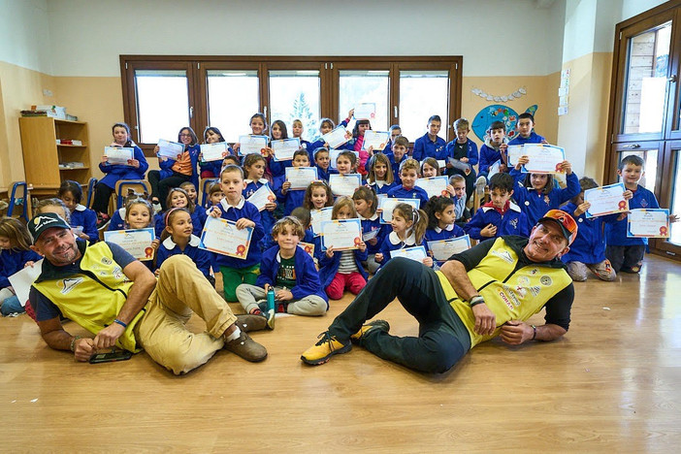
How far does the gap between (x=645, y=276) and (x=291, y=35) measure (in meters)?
5.91

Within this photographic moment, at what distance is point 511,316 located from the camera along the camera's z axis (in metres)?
2.25

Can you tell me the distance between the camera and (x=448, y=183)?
4.18 metres

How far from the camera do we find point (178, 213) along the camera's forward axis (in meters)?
3.20

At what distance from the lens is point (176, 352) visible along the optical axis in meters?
2.07

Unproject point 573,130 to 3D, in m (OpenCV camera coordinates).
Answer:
(3.27, -1.35, 6.10)

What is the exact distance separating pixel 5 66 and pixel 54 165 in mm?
1389

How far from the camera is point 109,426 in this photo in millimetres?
1712

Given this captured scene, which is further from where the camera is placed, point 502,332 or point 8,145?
point 8,145

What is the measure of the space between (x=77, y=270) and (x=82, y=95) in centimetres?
600

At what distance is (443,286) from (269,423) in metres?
1.06

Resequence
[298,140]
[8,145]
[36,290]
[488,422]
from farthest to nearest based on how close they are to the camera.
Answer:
[8,145]
[298,140]
[36,290]
[488,422]

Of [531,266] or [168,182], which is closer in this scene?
[531,266]

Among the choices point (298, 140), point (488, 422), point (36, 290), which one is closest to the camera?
point (488, 422)

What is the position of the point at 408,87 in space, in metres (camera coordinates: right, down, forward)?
(1.16, -2.35, 7.36)

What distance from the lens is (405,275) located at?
2068 millimetres

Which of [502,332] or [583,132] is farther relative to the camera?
[583,132]

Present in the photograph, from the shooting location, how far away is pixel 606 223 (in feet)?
13.8

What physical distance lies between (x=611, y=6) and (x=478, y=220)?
3.93 metres

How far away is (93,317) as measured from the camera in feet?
7.32

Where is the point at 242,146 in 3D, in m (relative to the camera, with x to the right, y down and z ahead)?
(-1.10, -0.89, 4.84)

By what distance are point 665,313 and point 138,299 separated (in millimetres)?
3341

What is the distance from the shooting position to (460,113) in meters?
7.36
